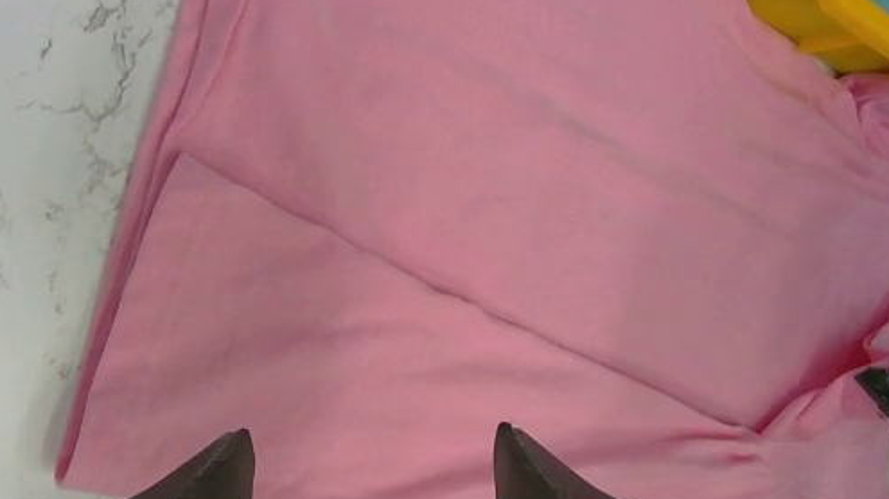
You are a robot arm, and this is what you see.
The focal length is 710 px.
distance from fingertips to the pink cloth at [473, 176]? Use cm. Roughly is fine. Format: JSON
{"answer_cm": 21}

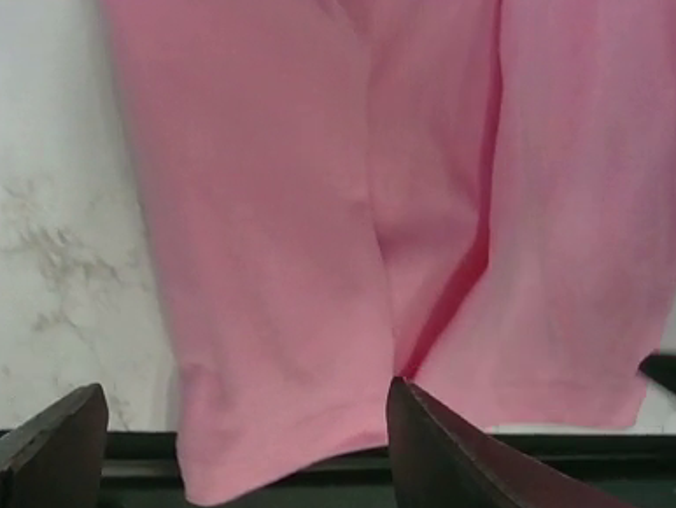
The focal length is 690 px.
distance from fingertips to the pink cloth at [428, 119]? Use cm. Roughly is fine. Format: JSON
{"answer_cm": 16}

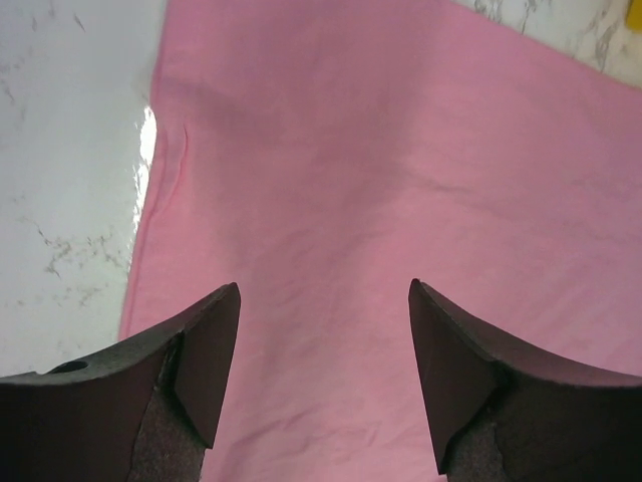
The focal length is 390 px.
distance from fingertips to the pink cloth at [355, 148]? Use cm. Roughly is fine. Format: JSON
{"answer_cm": 15}

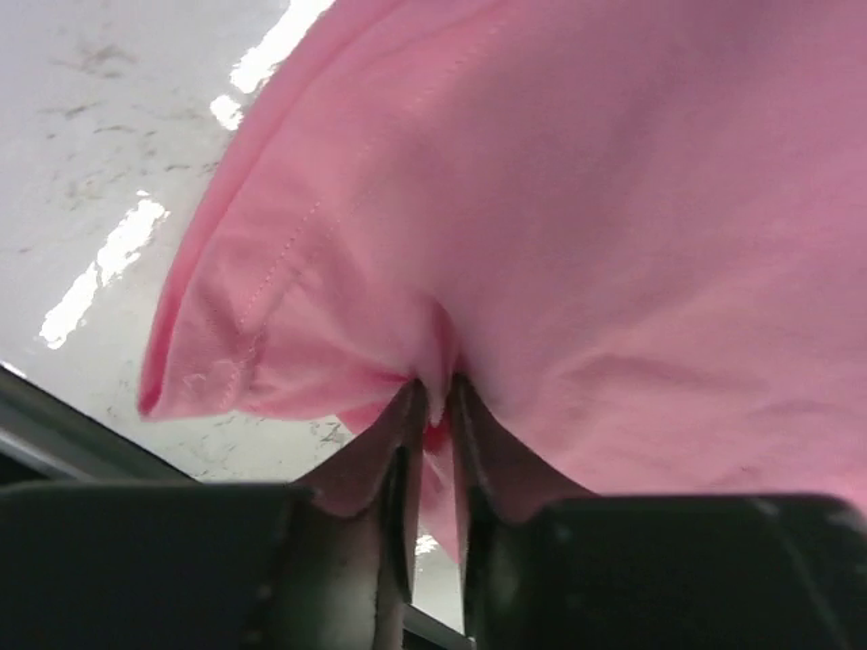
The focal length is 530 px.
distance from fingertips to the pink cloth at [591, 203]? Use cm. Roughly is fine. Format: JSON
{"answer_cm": 7}

